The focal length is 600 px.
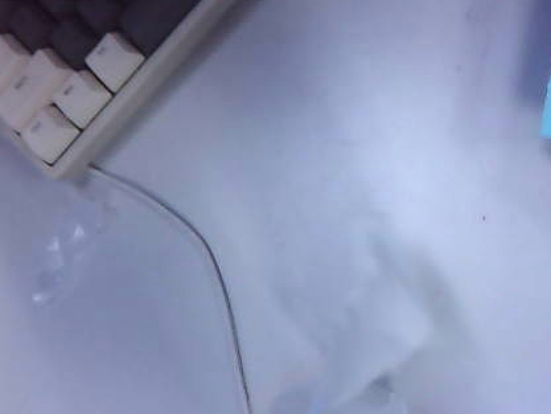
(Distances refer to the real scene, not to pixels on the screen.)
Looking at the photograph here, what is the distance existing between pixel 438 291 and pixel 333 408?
2.90 inches

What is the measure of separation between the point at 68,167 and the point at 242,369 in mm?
131

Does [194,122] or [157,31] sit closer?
[157,31]

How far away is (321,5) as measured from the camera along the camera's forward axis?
0.289 metres

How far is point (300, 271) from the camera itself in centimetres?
28.6

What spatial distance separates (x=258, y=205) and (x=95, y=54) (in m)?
0.100

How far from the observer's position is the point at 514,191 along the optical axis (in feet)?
0.848

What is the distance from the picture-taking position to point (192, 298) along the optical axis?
0.989 ft

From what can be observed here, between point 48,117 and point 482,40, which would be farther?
point 48,117

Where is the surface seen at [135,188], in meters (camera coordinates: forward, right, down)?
(0.313, -0.071, -0.009)

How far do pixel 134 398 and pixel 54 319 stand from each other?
6.1 centimetres

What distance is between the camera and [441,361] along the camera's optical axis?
263 mm

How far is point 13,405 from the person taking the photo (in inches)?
12.94

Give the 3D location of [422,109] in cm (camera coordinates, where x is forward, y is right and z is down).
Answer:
(27.3, 6.7, -4.4)

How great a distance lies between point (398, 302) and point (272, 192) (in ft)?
0.262

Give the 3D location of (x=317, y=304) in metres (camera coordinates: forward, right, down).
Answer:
(0.282, 0.020, 0.047)

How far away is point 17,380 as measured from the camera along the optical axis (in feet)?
1.079

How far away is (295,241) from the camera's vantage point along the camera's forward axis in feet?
0.942

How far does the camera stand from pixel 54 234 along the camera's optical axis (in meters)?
0.326

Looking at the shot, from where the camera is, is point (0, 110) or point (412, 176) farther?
point (0, 110)

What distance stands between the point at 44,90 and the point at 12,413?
6.77 inches

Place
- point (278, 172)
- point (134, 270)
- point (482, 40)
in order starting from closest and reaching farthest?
point (482, 40) → point (278, 172) → point (134, 270)

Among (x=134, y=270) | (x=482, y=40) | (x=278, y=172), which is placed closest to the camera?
(x=482, y=40)
